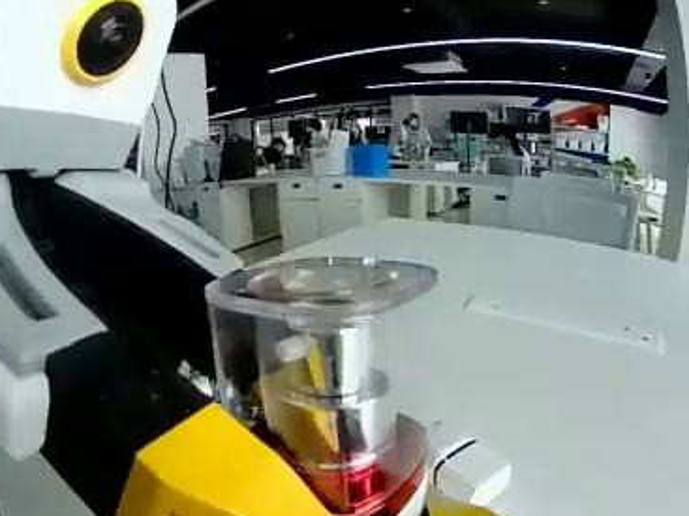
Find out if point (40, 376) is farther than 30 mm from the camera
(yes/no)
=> Yes
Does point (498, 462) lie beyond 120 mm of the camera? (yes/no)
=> Yes
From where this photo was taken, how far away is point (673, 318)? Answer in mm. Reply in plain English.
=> Point (673, 318) sits about 467 mm away.
